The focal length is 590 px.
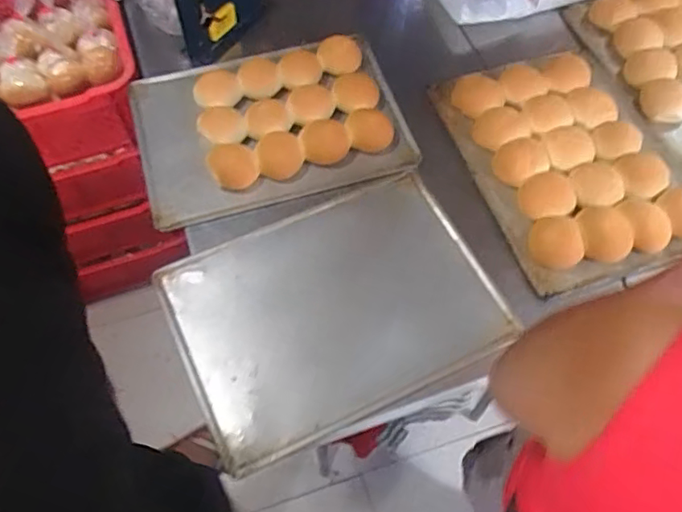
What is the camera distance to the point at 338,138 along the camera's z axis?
38.98 inches

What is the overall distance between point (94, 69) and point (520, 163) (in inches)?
33.82

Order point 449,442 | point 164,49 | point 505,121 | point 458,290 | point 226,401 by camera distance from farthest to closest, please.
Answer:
point 449,442, point 164,49, point 505,121, point 458,290, point 226,401

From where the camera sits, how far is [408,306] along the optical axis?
0.899 m

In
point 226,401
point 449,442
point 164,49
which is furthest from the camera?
point 449,442

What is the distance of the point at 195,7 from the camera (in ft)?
3.448

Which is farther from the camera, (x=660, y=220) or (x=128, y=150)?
(x=128, y=150)

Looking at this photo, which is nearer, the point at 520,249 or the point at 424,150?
the point at 520,249

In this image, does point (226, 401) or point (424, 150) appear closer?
point (226, 401)

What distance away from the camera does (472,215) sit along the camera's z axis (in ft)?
3.177

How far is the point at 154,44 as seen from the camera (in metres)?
1.142

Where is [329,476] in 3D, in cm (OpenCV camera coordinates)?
(-2.9, 54.8, 145.9)

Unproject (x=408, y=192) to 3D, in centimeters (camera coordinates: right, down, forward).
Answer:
(11.1, -10.3, 95.9)

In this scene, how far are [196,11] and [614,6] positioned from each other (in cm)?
79.8

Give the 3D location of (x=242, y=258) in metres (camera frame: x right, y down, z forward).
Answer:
(-0.155, 0.004, 0.924)

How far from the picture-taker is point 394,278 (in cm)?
92.3

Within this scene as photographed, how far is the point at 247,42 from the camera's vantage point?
1170mm

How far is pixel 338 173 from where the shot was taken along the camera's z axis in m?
0.987

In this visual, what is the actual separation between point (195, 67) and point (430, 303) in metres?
0.627

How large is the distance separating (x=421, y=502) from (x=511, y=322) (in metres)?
0.751

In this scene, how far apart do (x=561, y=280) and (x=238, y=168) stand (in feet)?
1.772

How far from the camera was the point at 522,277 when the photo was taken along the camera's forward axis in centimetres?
90.1

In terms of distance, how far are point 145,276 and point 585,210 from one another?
1096mm
